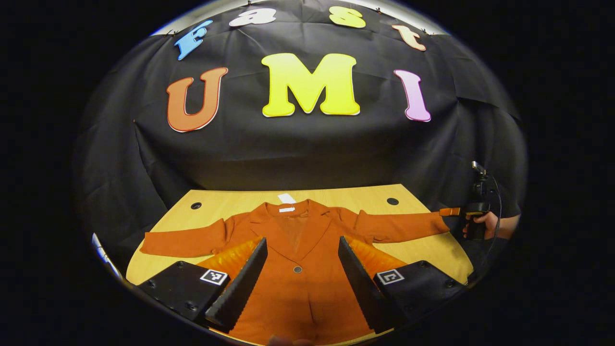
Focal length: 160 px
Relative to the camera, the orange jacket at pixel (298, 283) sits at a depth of 0.24 metres.
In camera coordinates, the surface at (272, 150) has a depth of 0.56 metres.
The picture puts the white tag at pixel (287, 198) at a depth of 0.63 metres.
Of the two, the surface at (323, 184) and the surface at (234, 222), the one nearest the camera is the surface at (234, 222).
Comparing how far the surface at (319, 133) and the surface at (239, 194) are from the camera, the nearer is the surface at (319, 133).
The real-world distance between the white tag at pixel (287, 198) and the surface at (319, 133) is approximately 0.32 metres.
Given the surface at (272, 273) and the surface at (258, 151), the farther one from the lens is the surface at (258, 151).
